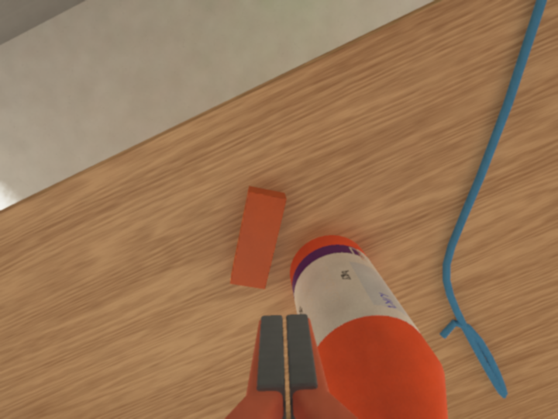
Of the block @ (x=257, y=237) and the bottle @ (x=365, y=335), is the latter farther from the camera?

No.

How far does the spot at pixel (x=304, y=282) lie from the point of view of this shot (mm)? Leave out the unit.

191

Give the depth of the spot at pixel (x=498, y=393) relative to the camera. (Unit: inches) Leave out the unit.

10.9

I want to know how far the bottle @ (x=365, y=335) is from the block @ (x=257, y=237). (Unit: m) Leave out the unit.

0.093

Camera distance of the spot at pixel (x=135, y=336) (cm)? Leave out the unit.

23.8

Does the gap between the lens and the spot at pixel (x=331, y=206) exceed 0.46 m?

No.

